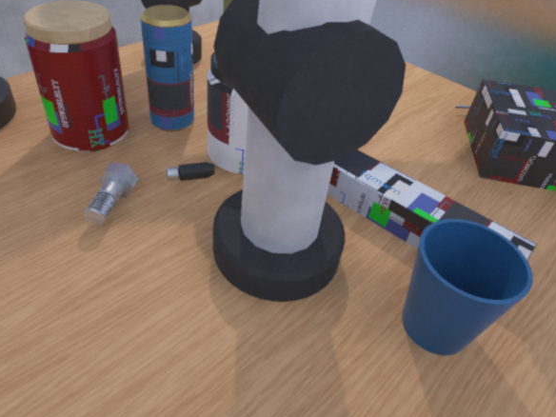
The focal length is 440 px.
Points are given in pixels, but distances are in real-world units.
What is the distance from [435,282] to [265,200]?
12.6cm

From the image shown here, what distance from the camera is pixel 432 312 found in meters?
0.315

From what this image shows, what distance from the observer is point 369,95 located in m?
0.258

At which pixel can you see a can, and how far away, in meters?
[168, 66], 0.458 meters

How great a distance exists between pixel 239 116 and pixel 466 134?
1.055 ft

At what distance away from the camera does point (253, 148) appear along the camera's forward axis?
0.303m

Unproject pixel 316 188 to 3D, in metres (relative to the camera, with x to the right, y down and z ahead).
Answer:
(0.027, -0.015, 0.317)

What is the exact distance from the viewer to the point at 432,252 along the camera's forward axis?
1.138 ft

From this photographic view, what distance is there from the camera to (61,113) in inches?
17.19

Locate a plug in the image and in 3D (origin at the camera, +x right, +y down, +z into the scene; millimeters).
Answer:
(190,171), at (-90, -38, 450)

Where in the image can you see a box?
(541, 138)

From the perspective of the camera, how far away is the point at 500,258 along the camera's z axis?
330 mm

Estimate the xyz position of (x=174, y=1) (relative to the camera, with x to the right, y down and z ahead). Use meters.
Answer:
(-0.138, -0.278, 0.571)

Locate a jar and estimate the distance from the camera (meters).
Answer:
(78, 73), 0.409 meters

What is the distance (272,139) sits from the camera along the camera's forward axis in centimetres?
28.5

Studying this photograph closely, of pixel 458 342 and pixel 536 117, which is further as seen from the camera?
pixel 536 117

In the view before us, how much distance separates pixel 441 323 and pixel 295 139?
0.168 meters

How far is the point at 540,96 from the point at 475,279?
1.011 ft

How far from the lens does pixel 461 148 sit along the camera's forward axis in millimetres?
555
